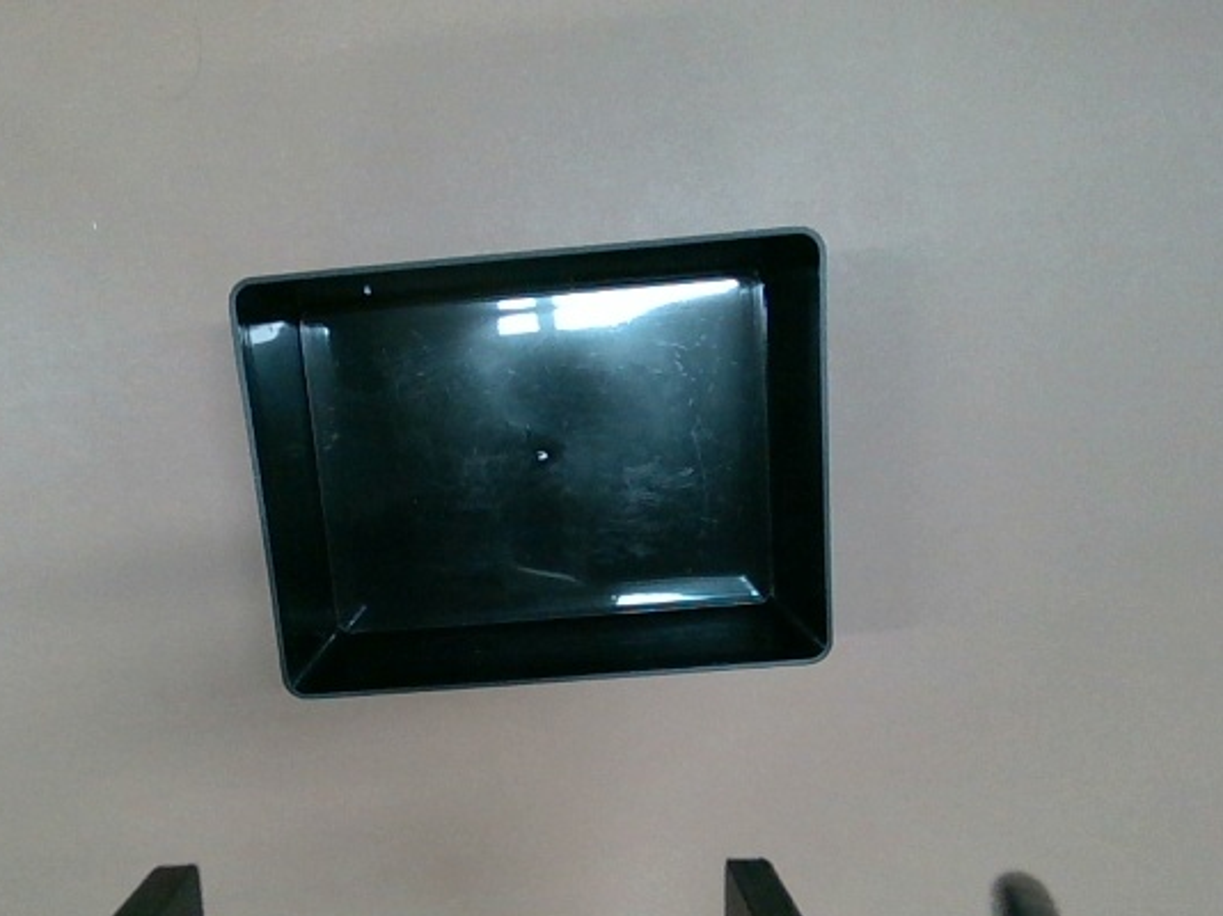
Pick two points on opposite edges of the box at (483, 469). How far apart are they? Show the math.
Actual span ≈ 32.9 cm
Opposite edges: (258, 486), (824, 444)
Span in the image = √((824 − 258)² + (486 − 444)²) = 568 px
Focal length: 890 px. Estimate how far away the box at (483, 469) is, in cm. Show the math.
Distance = focal length × actual span ÷ span in the image = 890 × 32.9 ÷ 568 = 51.6 cm
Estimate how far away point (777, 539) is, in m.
0.589
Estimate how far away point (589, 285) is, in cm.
57.3
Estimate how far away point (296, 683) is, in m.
0.524
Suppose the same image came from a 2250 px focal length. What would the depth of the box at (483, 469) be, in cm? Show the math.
Distance = focal length × actual span ÷ span in the image = 2250 × 32.9 ÷ 568 = 130.3 cm
